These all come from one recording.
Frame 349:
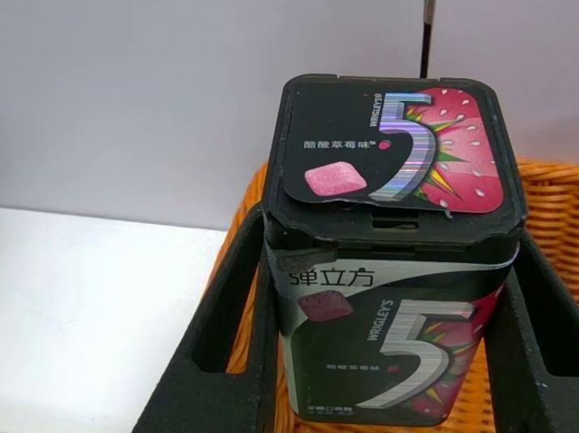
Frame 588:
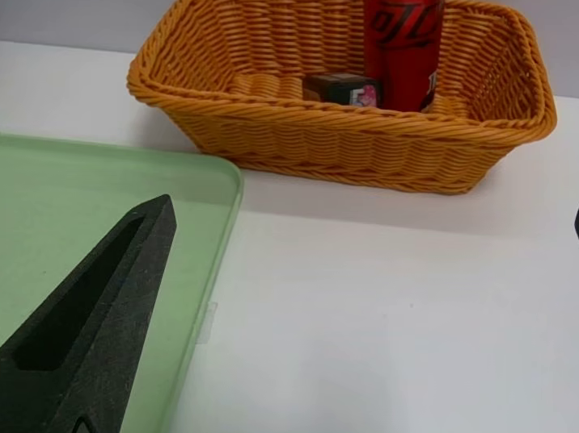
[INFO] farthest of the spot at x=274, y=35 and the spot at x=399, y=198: the spot at x=274, y=35
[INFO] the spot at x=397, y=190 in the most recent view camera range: 42 cm
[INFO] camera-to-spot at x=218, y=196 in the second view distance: 41 cm
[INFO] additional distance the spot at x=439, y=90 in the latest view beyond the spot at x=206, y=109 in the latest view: 14 cm
